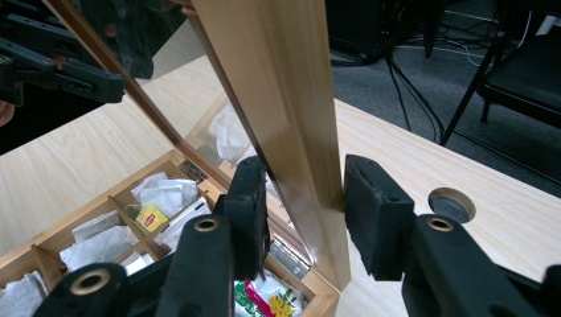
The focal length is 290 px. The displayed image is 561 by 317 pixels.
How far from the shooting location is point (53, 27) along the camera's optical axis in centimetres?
23.5

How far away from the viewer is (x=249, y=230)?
2.96 inches

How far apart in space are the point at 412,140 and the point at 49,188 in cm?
51.2

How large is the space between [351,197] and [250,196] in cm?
3.7

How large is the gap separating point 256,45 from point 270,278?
21.3cm

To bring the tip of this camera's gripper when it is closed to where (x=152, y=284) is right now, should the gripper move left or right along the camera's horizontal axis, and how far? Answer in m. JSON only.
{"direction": "left", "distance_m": 0.037}

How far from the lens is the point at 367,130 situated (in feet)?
1.398

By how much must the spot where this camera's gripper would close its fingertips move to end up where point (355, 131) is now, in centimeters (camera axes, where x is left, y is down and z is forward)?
(-10.4, -5.0, 31.4)

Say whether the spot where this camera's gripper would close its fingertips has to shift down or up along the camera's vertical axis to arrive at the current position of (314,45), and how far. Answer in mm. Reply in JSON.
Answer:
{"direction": "up", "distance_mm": 31}

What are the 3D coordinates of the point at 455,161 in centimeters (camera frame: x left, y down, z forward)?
(-23.1, 0.3, 37.3)

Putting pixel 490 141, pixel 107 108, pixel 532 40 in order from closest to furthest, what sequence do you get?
pixel 107 108, pixel 532 40, pixel 490 141

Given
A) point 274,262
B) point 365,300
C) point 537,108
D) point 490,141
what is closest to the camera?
point 274,262

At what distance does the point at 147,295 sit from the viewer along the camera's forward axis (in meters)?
0.063

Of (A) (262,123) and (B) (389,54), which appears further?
(B) (389,54)

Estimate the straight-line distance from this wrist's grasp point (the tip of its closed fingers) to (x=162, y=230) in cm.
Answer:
18.7

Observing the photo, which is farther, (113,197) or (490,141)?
(490,141)

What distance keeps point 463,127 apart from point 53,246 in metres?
1.478

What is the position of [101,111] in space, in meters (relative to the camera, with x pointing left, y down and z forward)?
(0.320, -0.086, 0.513)

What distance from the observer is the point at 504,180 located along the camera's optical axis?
1.138ft

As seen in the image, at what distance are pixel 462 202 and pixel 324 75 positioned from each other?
14.00 inches

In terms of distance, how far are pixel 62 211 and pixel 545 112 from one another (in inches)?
42.70

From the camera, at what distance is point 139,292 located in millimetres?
62

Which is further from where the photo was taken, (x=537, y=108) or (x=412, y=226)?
(x=537, y=108)

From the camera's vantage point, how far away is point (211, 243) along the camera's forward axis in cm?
6.3

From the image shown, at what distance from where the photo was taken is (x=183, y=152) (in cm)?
31.1

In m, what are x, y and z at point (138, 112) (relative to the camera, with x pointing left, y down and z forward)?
(0.247, -0.081, 0.502)

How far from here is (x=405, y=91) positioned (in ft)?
4.989
